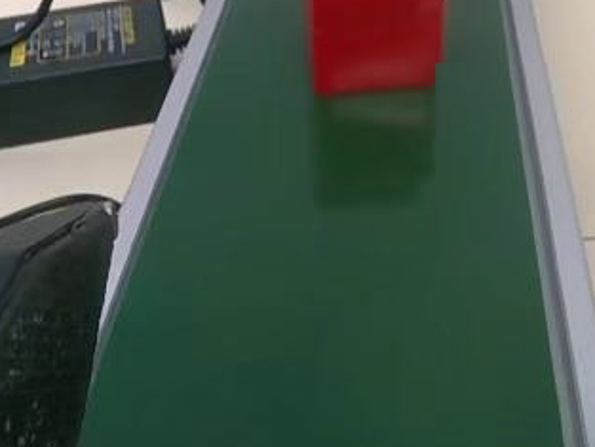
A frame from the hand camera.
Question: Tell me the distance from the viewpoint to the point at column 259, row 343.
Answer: About 143 millimeters.

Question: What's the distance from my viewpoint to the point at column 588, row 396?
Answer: About 130 millimeters.

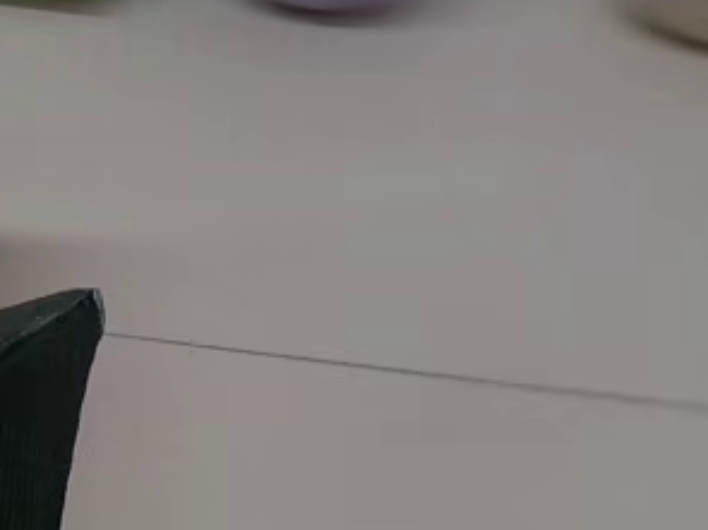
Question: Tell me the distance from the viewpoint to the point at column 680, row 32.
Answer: About 546 millimeters.

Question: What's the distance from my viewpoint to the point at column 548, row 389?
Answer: About 314 millimeters.

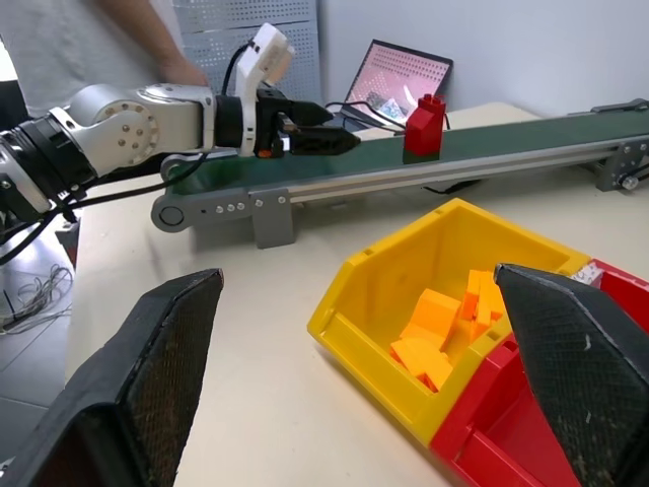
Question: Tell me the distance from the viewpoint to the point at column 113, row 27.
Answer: About 759 millimeters.

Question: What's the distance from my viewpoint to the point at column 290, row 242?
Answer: About 440 millimeters.

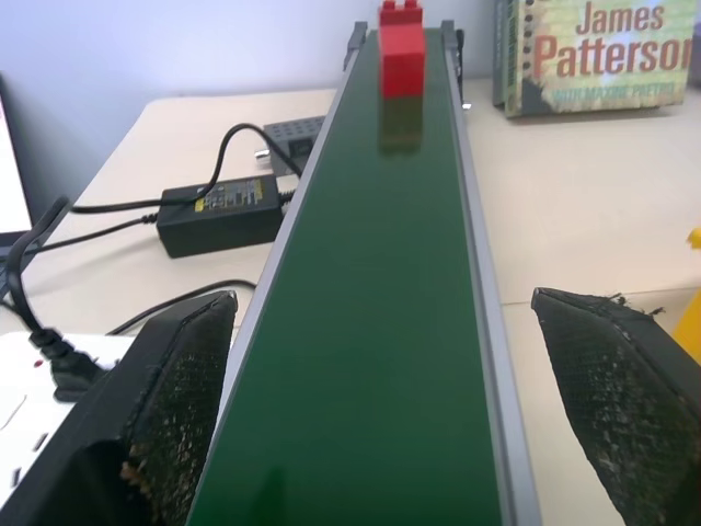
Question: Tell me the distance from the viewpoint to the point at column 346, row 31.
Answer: About 539 millimeters.

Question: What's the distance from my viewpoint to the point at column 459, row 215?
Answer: About 219 millimeters.

